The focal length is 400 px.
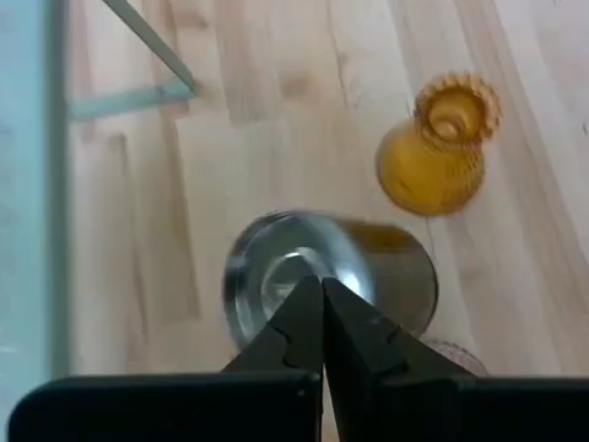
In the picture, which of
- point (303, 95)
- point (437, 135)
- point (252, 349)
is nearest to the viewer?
point (252, 349)

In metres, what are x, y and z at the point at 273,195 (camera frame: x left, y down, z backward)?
(0.016, -0.018, -0.293)

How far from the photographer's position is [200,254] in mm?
297

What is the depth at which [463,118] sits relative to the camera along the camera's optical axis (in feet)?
0.692

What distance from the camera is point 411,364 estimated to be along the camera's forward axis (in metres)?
0.062

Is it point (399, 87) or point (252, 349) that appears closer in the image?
point (252, 349)

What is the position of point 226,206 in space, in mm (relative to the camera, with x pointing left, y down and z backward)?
(51, -11, -298)

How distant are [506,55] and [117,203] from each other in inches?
12.16

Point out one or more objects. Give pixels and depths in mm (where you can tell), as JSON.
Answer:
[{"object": "silvery holder", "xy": [352, 255]}, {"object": "amber holder", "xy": [438, 141], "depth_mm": 215}]

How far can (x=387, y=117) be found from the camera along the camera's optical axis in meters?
0.286

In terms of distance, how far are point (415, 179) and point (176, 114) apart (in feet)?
0.629

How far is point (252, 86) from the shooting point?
30.8 centimetres

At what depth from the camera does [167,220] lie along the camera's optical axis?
30.5cm

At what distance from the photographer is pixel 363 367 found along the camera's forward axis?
65 millimetres

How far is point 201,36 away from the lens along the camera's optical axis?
0.322 m

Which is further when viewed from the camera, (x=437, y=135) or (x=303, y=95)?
(x=303, y=95)

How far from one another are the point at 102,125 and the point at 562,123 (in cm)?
34.8
